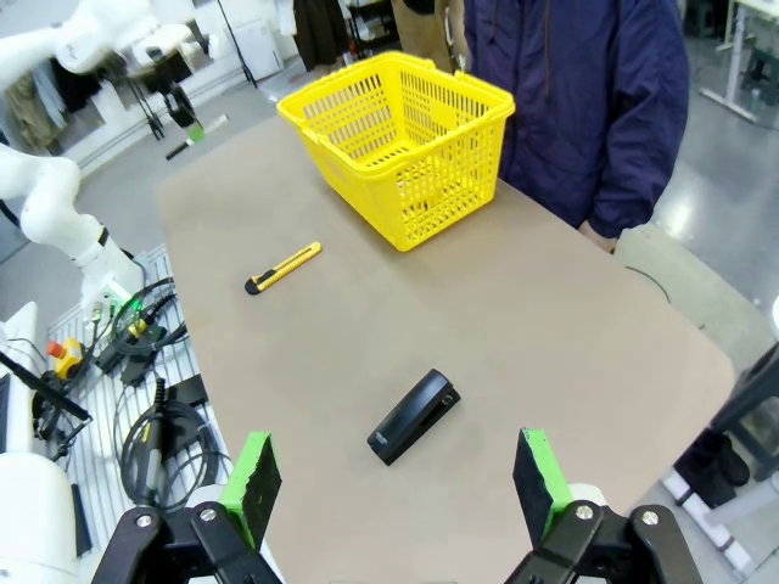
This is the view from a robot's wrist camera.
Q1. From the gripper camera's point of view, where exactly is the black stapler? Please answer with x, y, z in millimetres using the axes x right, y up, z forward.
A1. (48, -103, 474)

